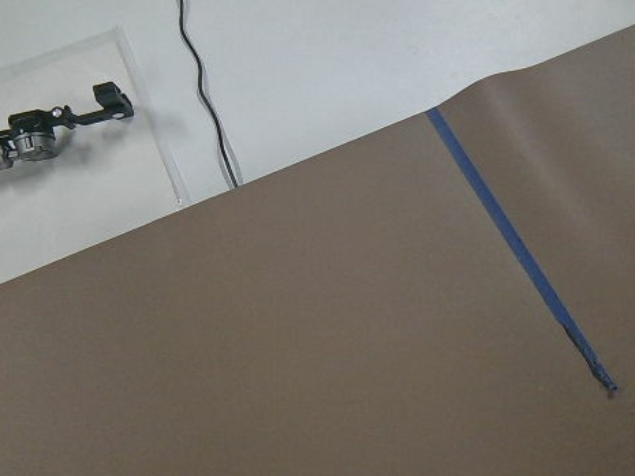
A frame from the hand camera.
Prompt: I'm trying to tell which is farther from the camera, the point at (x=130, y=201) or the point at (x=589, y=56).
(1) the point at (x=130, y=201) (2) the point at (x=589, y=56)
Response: 1

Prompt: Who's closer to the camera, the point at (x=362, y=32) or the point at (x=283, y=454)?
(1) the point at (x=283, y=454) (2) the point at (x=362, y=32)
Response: 1

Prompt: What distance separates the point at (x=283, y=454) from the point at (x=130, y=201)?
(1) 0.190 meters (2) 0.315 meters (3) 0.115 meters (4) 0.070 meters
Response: 2

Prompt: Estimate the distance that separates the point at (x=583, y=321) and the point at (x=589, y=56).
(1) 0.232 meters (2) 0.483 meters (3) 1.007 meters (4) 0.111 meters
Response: 1

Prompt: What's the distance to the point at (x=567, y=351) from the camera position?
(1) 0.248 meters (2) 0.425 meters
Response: 2

